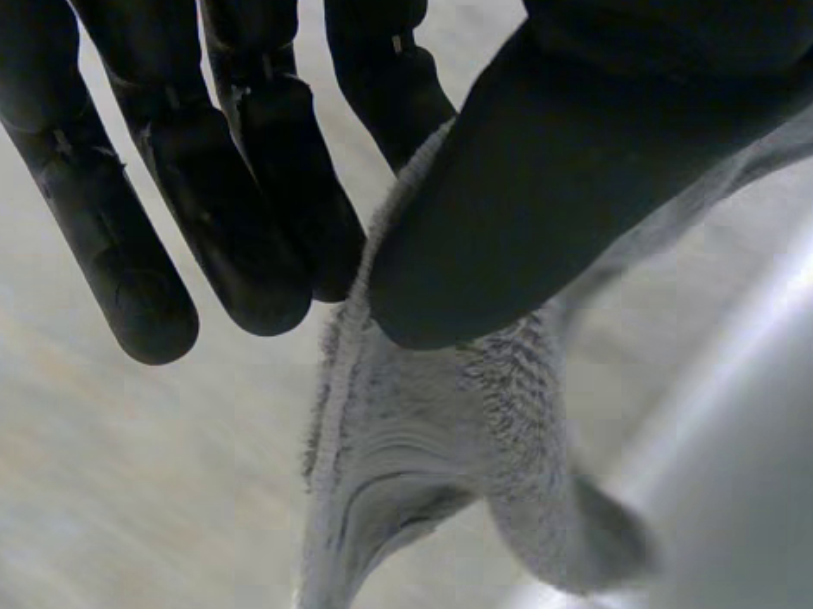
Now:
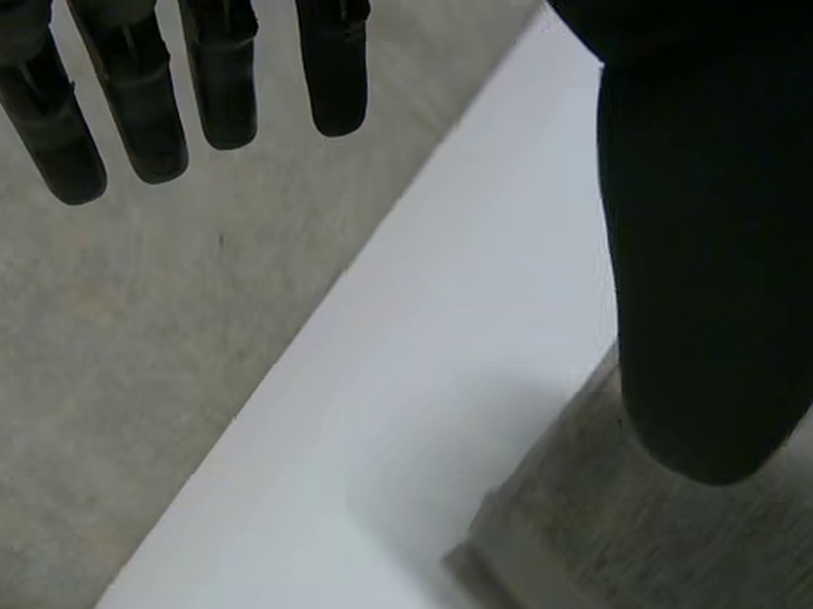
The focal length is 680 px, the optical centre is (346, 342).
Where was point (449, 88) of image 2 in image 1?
[647, 399]
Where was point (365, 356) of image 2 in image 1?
out of view
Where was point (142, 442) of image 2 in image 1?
out of view
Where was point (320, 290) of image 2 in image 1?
[515, 599]
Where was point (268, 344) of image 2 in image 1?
out of view
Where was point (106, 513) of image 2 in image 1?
out of view
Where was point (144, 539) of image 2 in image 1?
out of view
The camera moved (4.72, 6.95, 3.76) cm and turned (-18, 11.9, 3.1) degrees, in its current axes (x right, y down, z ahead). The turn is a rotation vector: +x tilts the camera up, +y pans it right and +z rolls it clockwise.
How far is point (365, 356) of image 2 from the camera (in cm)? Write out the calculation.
Match in image 1: out of view, so can't triangulate
Depth by eye ≈ 47.1 cm
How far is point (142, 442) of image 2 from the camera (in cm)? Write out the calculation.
Match in image 1: out of view, so can't triangulate
Depth by eye ≈ 57.6 cm
